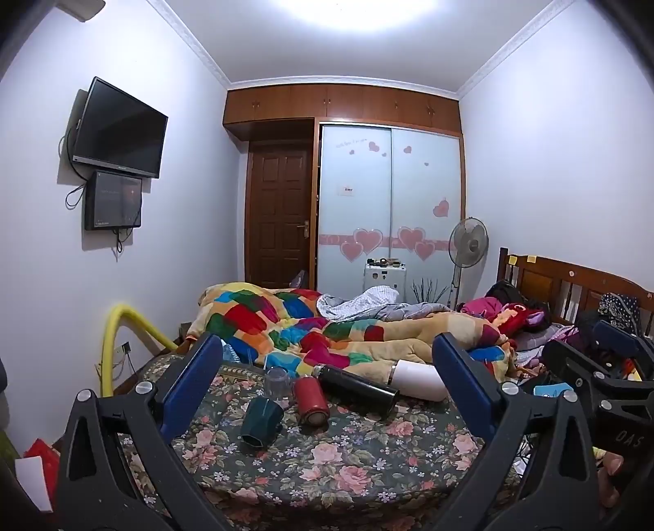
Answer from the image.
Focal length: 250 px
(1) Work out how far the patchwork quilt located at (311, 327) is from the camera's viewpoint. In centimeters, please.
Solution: Close to 107.6 centimeters.
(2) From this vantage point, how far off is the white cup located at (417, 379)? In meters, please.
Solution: 0.491 meters from the camera.
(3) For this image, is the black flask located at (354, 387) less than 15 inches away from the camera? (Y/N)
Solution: N.
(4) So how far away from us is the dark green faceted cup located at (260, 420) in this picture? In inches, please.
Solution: Its depth is about 15.0 inches.
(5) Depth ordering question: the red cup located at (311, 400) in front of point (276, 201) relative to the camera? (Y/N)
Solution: Y.
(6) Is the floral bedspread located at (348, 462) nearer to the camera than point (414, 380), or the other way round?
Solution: The floral bedspread located at (348, 462) is nearer.
